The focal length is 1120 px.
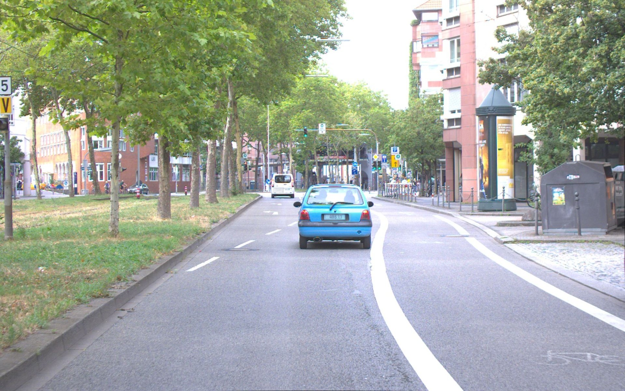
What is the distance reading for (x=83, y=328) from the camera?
10.2 meters

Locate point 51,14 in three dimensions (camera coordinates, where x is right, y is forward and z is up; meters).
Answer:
(-4.68, 20.15, 3.18)

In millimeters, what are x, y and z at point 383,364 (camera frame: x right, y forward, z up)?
(597, 9157, -1405)

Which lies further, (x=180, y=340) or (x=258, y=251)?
(x=258, y=251)

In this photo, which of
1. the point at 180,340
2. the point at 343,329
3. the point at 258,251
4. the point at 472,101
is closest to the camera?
the point at 180,340

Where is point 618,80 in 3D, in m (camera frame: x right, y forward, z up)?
(6.81, 24.71, 2.43)

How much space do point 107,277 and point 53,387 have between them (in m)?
6.44

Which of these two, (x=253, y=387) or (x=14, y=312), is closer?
(x=253, y=387)

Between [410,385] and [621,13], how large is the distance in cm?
1892

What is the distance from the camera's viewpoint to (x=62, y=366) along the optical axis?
29.2 feet

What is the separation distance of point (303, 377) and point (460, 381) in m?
1.19

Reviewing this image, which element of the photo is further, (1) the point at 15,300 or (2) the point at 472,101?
(2) the point at 472,101

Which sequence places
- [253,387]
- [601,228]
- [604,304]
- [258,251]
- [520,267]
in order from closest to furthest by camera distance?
[253,387] < [604,304] < [520,267] < [258,251] < [601,228]

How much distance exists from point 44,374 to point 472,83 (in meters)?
52.4

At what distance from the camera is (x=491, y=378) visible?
855 centimetres

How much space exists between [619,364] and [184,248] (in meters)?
12.4

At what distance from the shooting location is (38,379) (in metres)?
8.32

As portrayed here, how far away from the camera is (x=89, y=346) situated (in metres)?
10.0

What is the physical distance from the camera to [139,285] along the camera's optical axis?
45.7 feet

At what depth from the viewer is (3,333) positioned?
9.25 m

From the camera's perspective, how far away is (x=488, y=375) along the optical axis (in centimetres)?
870

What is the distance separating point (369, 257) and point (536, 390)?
1295cm

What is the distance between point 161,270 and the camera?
16548 millimetres
